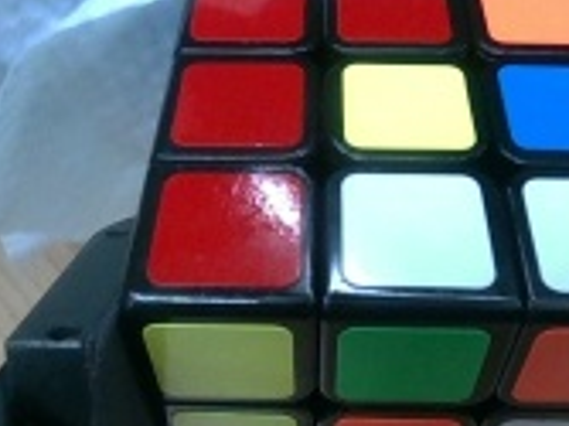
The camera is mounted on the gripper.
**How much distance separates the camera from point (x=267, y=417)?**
2.9 in

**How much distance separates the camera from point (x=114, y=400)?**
2.5 in

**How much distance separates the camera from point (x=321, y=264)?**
2.5 in

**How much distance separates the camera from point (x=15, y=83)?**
4.2 in

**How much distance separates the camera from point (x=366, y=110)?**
3.0 in

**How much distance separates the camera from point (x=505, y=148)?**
2.8 in

